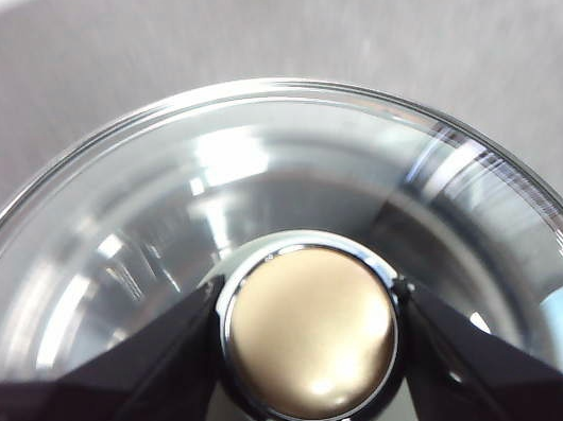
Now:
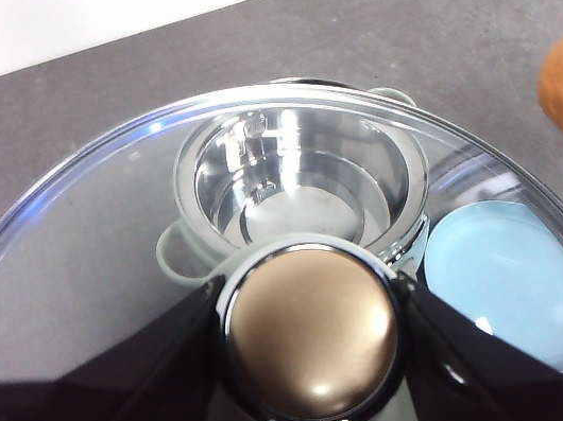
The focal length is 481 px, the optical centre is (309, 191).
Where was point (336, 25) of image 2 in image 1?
out of view
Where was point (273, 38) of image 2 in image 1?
[173, 16]
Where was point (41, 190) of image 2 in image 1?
out of view
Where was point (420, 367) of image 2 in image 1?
on the gripper
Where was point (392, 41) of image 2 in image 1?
[357, 6]
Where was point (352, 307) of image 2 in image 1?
moved
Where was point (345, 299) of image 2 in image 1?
moved
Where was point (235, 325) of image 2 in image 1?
moved
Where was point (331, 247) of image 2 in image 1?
moved
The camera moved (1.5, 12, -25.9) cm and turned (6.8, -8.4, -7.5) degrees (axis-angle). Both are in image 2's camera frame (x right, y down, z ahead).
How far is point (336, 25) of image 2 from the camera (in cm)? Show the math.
Same point in image 1: out of view, so can't triangulate
Depth by eye ≈ 81.5 cm
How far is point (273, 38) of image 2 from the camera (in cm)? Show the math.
Same point in image 1: (173, 16)
Lens distortion: small
Corrected for the turn = (173, 16) rotated by (-6.8, 8.4, 7.5) degrees = (269, 71)
Disparity in y = 71 − 38 = 33 px
Pixels from centre = 71 − 191 = -120 px
Depth = (focal length × move down − pixels from centre × move ahead) / disparity = (481 × 12 − (-120) × (-25.9)) / 33 = (5772 − 3108) / 33 = 2664 / 33 = 80.7 cm
